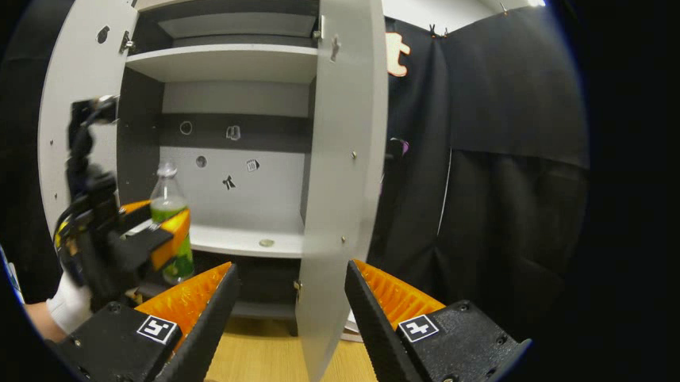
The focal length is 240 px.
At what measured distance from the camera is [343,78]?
0.891 ft

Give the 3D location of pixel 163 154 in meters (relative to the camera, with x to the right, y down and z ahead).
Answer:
(-0.550, -0.133, 0.602)

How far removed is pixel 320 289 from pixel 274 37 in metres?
0.799

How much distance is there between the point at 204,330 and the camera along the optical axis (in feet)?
0.234

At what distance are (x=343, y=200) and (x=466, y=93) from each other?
3.507ft

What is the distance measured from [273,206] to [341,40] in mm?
601

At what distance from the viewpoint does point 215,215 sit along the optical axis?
0.704m

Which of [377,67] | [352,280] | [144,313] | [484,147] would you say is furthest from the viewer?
[484,147]

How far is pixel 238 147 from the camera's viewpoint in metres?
0.664

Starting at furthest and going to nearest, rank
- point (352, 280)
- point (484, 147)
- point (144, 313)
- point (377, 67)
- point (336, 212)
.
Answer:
point (484, 147)
point (336, 212)
point (377, 67)
point (352, 280)
point (144, 313)

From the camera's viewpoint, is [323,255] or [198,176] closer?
[323,255]

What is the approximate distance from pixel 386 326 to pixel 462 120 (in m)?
1.183

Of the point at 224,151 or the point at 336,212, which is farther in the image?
the point at 224,151

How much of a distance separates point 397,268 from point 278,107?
3.426 ft

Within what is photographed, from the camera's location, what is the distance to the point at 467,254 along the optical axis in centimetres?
98.3

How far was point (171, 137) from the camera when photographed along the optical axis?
595mm

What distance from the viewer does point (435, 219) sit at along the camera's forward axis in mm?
1162

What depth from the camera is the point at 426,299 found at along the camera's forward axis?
10.2cm

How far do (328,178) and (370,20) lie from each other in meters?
0.247

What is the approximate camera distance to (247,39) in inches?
22.81

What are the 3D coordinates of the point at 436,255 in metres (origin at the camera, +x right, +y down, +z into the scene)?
(0.540, 0.386, 1.159)

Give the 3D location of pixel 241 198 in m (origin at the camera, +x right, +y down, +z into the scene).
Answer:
(-0.306, 0.028, 0.711)

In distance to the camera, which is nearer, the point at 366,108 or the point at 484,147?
the point at 366,108
